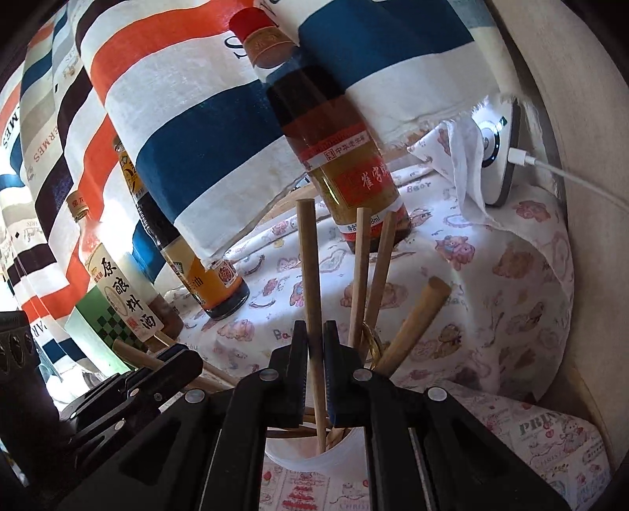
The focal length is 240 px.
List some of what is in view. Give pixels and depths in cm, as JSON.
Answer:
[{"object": "red-capped bottle", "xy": [342, 157], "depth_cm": 16.2}, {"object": "brass spoon", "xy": [372, 342], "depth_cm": 13.5}]

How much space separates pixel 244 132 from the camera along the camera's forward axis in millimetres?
165

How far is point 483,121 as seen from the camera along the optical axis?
0.134 metres

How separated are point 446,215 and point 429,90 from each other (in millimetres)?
106

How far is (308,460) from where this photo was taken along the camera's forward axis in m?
0.112

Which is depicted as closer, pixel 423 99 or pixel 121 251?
pixel 423 99

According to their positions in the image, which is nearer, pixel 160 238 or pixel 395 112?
pixel 395 112

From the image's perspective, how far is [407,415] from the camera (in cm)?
6.4

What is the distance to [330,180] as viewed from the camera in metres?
0.173

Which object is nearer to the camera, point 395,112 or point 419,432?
point 419,432

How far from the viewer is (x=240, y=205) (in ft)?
0.555

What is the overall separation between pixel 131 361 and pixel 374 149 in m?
0.221

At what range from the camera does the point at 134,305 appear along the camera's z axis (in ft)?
0.788

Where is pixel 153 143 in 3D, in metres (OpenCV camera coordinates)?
(-0.118, -0.089, 0.131)

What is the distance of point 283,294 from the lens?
8.58 inches

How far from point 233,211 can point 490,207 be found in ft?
0.644

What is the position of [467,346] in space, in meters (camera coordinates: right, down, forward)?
(0.137, 0.072, 0.175)

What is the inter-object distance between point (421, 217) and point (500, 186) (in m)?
0.080
